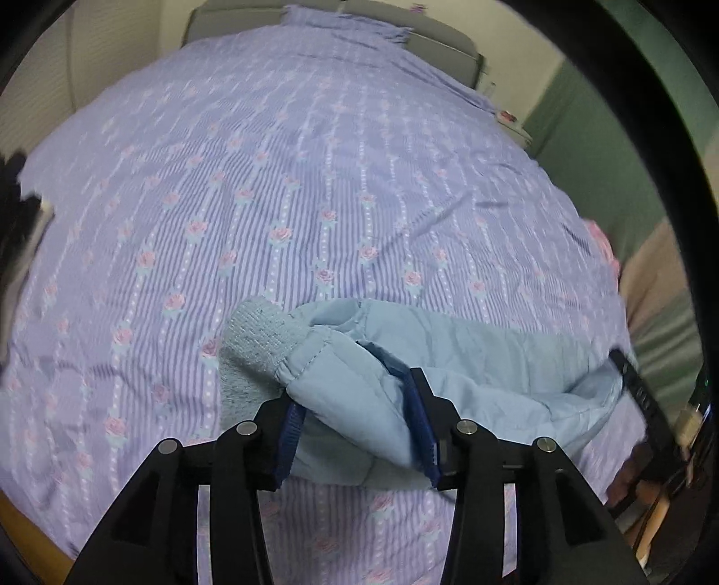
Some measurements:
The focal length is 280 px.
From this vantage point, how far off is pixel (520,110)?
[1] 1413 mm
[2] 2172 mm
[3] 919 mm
[1] 1413 mm
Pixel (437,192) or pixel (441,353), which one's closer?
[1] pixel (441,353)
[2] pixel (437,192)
[1] pixel (441,353)
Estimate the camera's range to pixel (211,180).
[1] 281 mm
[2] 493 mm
[1] 281 mm
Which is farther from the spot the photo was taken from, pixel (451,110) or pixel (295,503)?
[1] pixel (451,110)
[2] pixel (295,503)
[1] pixel (451,110)
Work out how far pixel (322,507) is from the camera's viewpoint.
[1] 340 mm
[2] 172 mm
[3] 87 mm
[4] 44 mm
[2] 172 mm
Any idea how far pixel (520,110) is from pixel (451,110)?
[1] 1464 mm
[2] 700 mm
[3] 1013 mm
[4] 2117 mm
[1] 1464 mm
